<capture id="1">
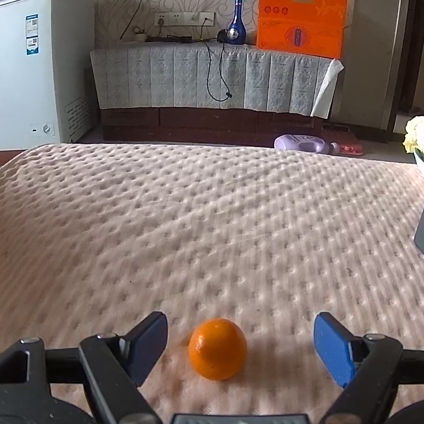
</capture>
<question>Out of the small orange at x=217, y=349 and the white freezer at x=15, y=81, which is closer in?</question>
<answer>The small orange.</answer>
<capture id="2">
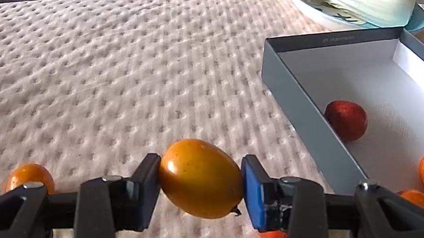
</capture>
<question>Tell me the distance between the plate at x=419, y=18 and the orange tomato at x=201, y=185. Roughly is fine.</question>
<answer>0.42 meters.</answer>
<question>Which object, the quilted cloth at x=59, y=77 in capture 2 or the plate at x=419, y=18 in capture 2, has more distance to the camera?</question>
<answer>The plate.</answer>
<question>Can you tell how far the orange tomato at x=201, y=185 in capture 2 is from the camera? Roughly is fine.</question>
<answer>0.13 meters.</answer>
